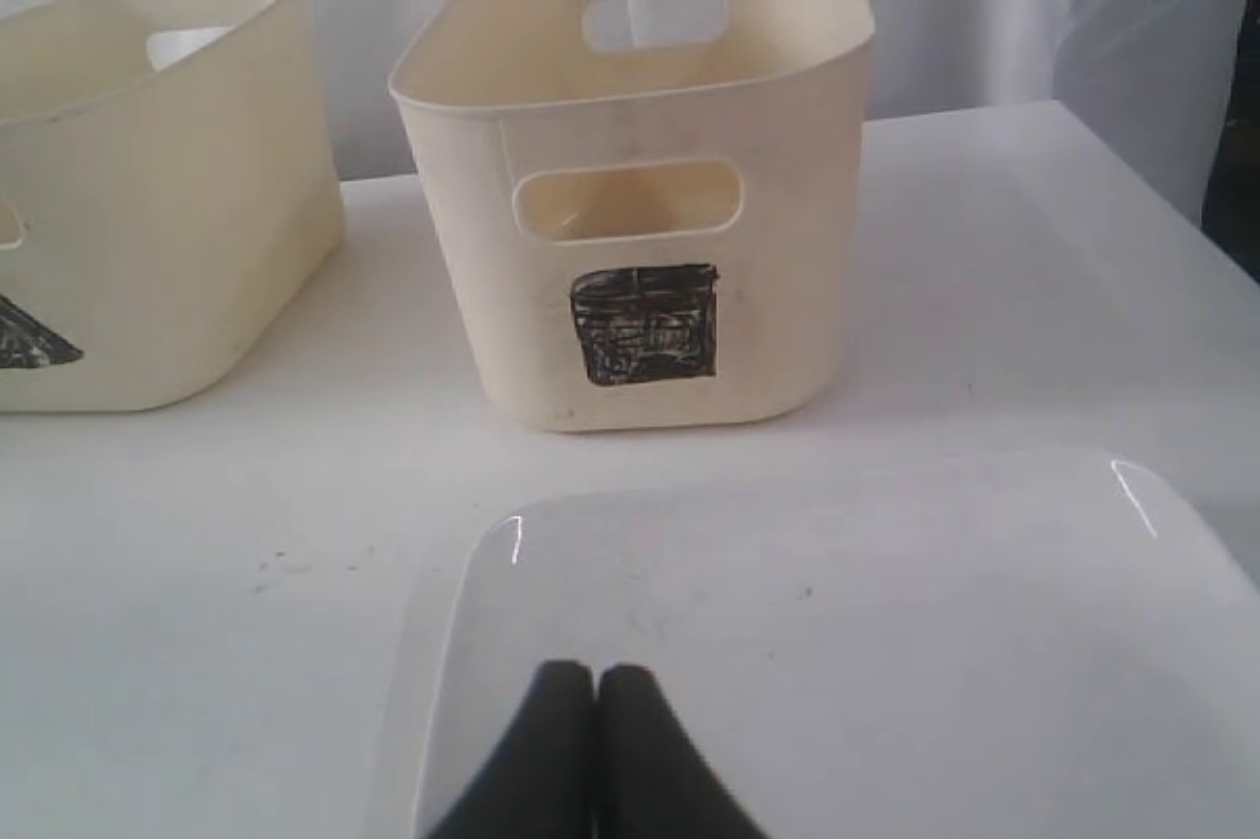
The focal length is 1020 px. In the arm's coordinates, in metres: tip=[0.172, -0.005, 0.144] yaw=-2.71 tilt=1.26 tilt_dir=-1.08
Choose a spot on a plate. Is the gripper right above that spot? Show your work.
Plate: at (865, 667)
Where the gripper would land: below the picture
Error right in the picture ≈ 0.062 m
Error up in the picture ≈ 0.140 m
Picture right, in the arm's axes = (cos(yaw), sin(yaw)) = (cos(-2.71), sin(-2.71)) = (-0.908, -0.418)
Picture up, in the arm's axes = (-sin(yaw), cos(yaw)) = (0.418, -0.908)
Move = error right · picture right + error up · picture up = 0.062 · (-0.908, -0.418) + 0.140 · (0.418, -0.908) = (0.002, -0.153) m
Target = tip + move = (0.172, -0.005) + (0.002, -0.153) = (0.174, -0.158) m
Length of the move = √(0.002² + (-0.153)²) = 0.153 m
Lined up (within 0.02 m)? 0.153 ≥ 0.02, so no
